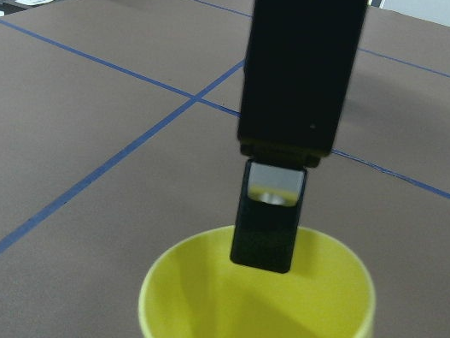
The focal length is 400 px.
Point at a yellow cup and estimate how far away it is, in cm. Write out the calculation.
Position in the image: (196, 294)
Endpoints: (143, 281), (371, 281)
Apparent span = 371 - 143 = 228 px
True span ≈ 8.0 cm
Distance from the camera = focal length · true span / apparent span = 400 · 8.0 / 228 = 14.0 cm
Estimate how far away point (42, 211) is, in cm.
34.6
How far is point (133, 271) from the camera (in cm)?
31.1
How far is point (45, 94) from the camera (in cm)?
50.0
